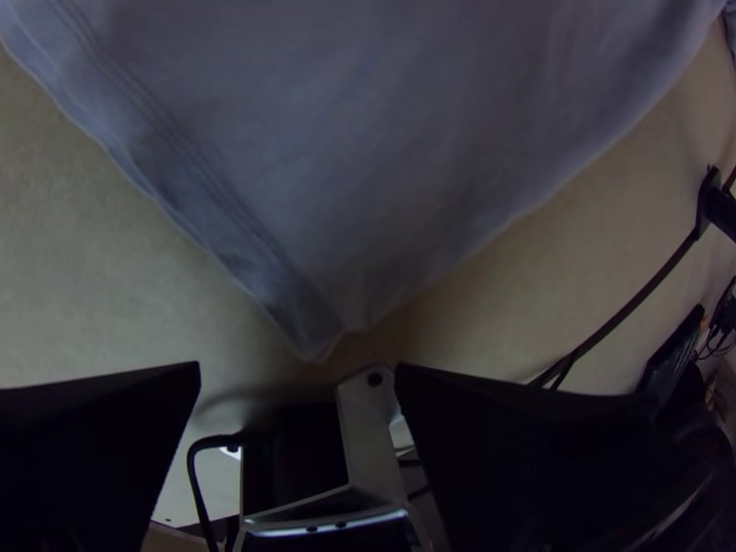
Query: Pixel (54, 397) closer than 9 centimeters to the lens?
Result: Yep.
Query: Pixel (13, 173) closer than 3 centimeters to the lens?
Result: Nope.
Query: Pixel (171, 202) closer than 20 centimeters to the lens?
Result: Yep.
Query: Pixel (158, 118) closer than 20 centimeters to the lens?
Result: Yep.
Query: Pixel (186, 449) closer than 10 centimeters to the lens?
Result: Nope.
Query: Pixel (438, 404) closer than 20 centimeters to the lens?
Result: Yep.
